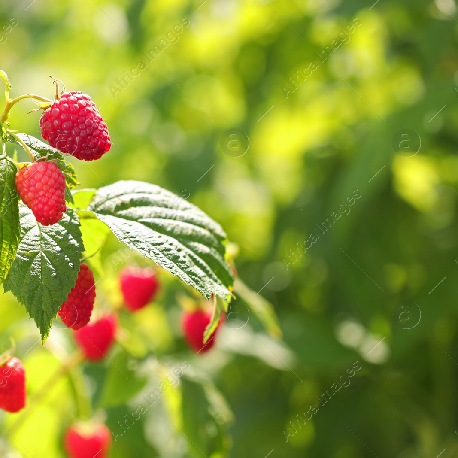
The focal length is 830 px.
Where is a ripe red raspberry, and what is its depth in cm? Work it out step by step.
Location: (75, 126)
Edges: (51, 104), (104, 152)
Size in pixels = sqrt((104 - 51)**2 + (152 - 104)**2) = 72 px
Physical size ~ 2.2 cm
Depth = focal length * physical size / size in pixels = 830 * 2.2 / 72 = 25.4 cm
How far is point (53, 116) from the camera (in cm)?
24.9
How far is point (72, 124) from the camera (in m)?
0.248
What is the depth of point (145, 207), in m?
0.294
